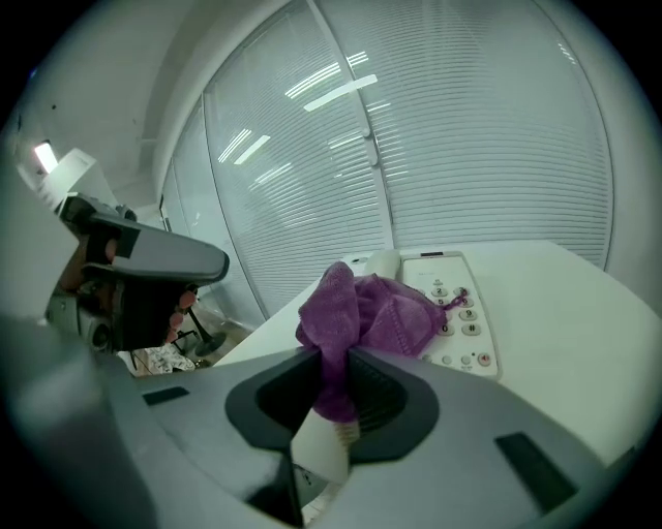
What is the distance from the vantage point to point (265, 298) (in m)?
1.166

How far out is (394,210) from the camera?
53.8 centimetres

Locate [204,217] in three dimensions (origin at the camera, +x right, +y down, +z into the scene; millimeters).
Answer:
(-1172, -437, 1165)

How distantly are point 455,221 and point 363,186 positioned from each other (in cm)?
35.8

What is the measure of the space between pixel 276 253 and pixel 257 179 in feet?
1.448

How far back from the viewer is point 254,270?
1078 mm

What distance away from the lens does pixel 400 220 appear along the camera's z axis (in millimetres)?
542

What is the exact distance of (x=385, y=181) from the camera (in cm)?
51.0

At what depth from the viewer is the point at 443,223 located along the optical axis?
47.3cm

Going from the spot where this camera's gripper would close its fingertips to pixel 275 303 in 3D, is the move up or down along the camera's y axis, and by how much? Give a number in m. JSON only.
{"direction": "down", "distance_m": 0.237}

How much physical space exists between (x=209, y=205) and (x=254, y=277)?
2.399 feet

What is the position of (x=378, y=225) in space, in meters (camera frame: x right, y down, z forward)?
(0.181, -0.154, 0.588)

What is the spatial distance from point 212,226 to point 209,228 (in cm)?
8.5

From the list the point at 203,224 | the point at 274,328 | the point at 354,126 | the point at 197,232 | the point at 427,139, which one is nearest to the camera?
the point at 274,328

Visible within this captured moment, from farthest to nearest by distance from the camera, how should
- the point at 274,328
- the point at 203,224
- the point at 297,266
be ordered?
the point at 203,224, the point at 297,266, the point at 274,328

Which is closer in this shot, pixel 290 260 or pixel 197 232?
pixel 290 260

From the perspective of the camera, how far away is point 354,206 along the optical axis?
59.9 cm

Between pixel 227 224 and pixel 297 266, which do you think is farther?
pixel 227 224

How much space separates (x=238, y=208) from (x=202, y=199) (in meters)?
0.604

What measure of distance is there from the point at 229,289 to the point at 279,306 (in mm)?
740

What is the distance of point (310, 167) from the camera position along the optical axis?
1.987 feet

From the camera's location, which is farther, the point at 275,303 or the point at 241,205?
the point at 275,303

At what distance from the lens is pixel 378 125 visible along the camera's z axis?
0.432 m

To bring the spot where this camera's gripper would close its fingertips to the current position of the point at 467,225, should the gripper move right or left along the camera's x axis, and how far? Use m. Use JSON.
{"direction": "right", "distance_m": 0.477}

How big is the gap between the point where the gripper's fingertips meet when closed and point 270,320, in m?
0.261

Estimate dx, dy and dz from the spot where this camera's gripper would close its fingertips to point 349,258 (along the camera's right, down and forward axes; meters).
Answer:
(0.074, -0.077, 0.498)

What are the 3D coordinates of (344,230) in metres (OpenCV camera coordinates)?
(0.056, -0.146, 0.660)
